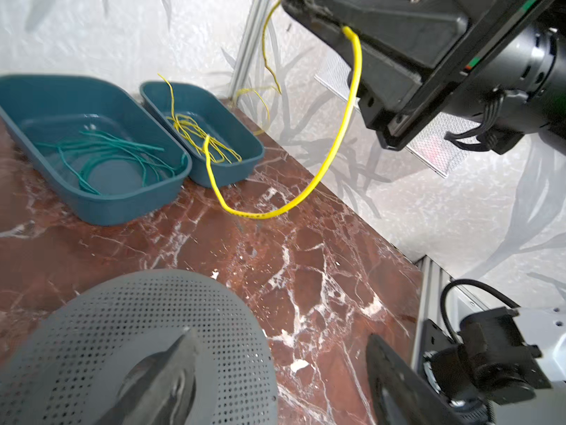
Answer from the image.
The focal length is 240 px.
Input: Estimate the distance from the camera to the point at (478, 226). I need it in cm. Just the number.
Output: 56.5
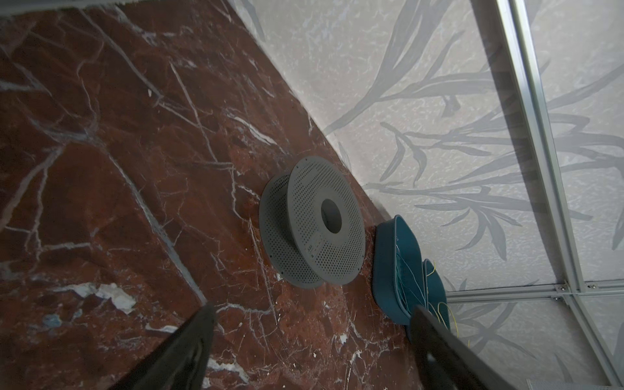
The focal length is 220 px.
Input: Estimate the distance from the camera to the point at (483, 209). I need it in cm. Just the number.
Output: 62.7
